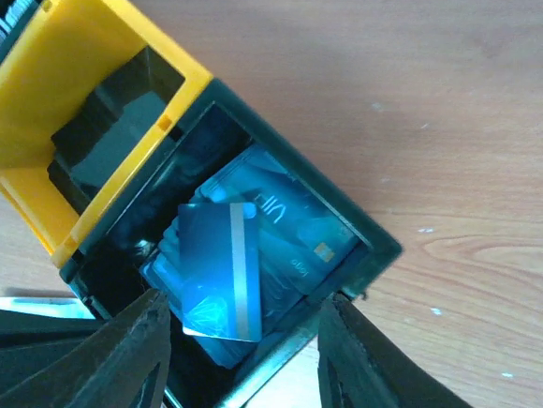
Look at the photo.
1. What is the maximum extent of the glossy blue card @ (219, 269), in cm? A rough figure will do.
8
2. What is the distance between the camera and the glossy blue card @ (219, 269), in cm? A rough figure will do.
23
